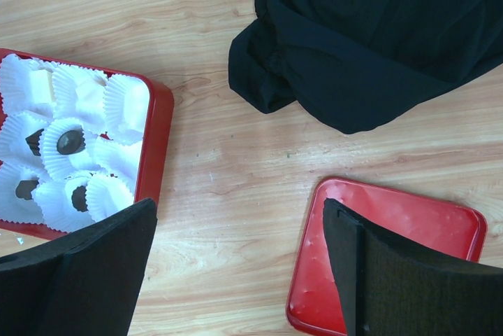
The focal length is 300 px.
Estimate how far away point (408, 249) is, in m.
0.08
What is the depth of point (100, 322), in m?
0.09
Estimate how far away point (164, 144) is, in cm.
33.7
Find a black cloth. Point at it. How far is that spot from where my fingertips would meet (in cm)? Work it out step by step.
Where the fingertips would meet: pixel (239, 205), depth ≈ 14.9 cm
Black cloth: pixel (359, 57), depth ≈ 24.6 cm
Forward = object depth - fingertip depth = 24.6 - 14.9 = 9.7 cm
Right of the fingertips ≈ 9.5 cm
Down from the fingertips ≈ -10.9 cm
Straight-line distance = sqrt(forward^2 + right^2 + down^2) = sqrt(9.7^2 + 9.5^2 + (-10.9)^2) = 17.4 cm
